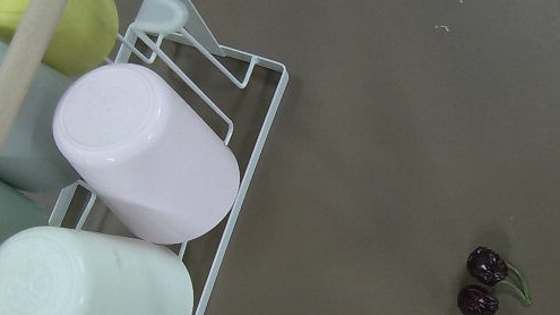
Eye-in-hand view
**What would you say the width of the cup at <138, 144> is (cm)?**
6.1 centimeters

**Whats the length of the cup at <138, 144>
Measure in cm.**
10.0 centimeters

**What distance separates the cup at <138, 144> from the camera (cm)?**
23.6 centimeters

